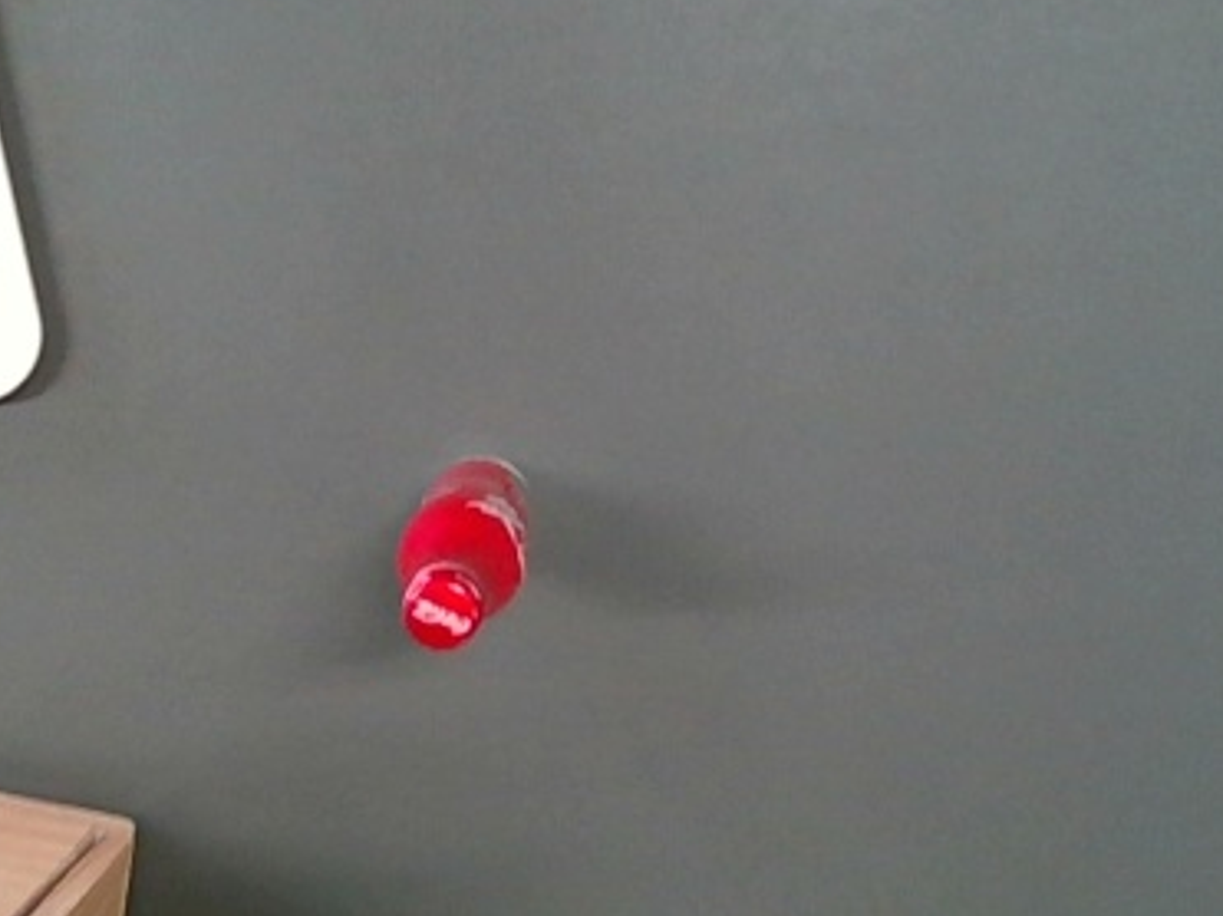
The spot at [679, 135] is zero centimetres above the table.
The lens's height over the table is sixty-one centimetres.
